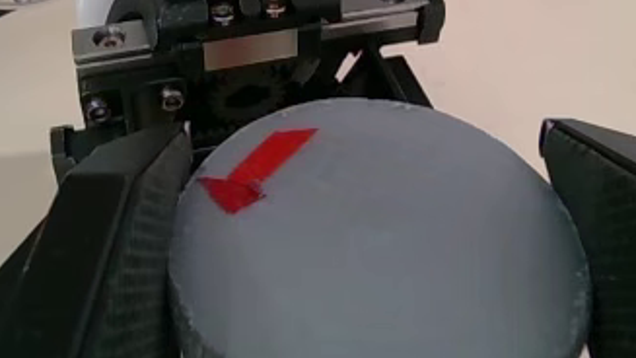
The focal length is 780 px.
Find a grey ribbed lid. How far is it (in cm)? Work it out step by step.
Position in the image: (360, 259)
Edge pixels: (174, 290), (588, 290)
Size in the image = 588 − 174 = 414 px
Real size ≈ 4.4 cm
Depth = focal length × real size ÷ size in the image = 780 × 4.4 ÷ 414 = 8.3 cm
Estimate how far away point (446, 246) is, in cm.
8.6
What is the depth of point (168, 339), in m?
0.087
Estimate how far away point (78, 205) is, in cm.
7.6
